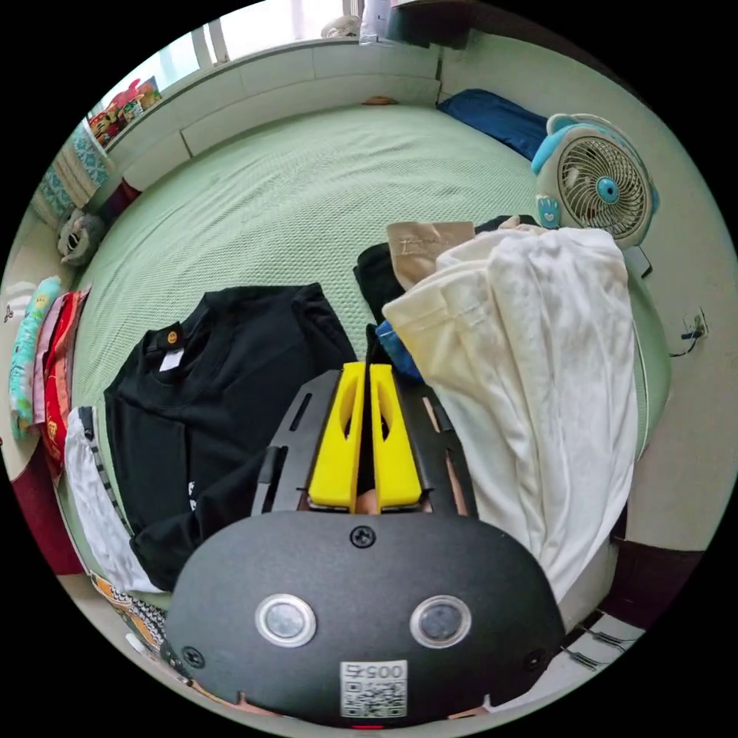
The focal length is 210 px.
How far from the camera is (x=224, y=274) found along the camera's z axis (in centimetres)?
27.4

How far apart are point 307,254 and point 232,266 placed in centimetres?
13.1

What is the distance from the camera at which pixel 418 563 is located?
3.9cm

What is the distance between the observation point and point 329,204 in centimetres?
30.1

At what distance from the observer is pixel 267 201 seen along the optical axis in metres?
0.33

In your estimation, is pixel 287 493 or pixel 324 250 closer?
pixel 287 493

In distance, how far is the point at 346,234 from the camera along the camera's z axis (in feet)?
0.91

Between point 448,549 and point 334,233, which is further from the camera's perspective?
point 334,233

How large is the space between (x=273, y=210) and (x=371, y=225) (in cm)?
20.5

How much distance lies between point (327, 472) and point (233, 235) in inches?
17.26

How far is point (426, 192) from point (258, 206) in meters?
0.33

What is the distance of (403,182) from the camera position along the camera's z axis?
1.048 ft

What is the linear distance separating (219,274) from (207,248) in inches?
3.96

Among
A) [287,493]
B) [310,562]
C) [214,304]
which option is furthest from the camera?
[214,304]

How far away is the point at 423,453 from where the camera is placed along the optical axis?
0.238 ft

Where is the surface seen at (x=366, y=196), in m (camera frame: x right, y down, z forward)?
(-0.008, -0.313, 0.303)

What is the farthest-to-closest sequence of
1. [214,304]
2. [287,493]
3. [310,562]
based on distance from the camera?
[214,304]
[287,493]
[310,562]

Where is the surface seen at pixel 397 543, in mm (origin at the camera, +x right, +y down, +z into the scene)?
(7, 42, 43)

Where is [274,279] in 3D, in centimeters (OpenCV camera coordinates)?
(-13.2, -13.0, 26.1)

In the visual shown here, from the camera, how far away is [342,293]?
0.802 feet

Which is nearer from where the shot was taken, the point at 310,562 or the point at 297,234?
the point at 310,562

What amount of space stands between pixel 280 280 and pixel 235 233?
18.8 cm

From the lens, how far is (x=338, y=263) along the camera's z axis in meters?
0.26
